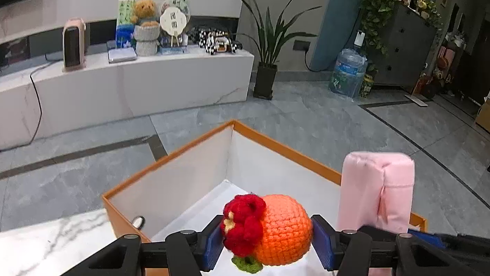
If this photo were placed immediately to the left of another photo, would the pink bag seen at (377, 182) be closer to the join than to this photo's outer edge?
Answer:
yes
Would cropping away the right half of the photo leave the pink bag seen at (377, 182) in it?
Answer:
no
